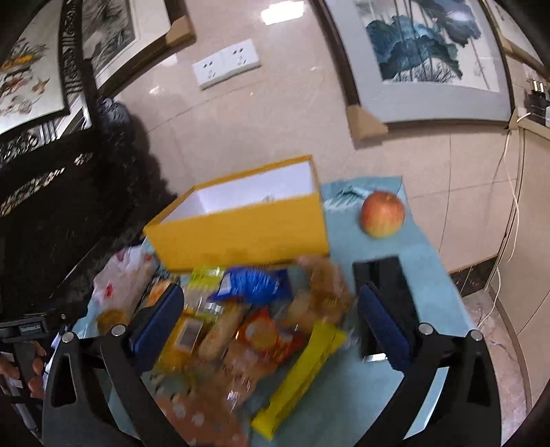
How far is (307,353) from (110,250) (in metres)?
0.546

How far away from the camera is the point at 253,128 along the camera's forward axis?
1.644ft

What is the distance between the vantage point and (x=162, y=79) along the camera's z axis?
1.435 feet

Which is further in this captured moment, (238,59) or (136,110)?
(136,110)

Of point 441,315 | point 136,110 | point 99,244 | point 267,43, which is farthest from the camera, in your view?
point 136,110

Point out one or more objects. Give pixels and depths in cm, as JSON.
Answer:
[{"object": "blue packet", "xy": [254, 283], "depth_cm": 26.8}, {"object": "apple", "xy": [382, 214], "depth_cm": 29.4}, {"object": "long yellow bar", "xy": [303, 371], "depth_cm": 16.3}]

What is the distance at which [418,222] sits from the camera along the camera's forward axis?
575 mm

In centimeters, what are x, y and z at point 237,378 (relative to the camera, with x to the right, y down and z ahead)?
(-3.4, 14.8, 16.3)

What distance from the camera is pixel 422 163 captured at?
0.477m

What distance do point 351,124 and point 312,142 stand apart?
10.9 centimetres

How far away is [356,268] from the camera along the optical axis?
0.282 m

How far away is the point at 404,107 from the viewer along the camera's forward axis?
0.385 meters

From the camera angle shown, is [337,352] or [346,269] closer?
[337,352]

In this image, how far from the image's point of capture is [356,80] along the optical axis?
0.372 meters

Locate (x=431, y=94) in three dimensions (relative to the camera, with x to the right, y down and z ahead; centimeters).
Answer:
(40.6, -33.2, 34.6)

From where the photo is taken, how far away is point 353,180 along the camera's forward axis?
485mm

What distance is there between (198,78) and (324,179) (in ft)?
1.447

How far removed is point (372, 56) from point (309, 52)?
0.153 metres
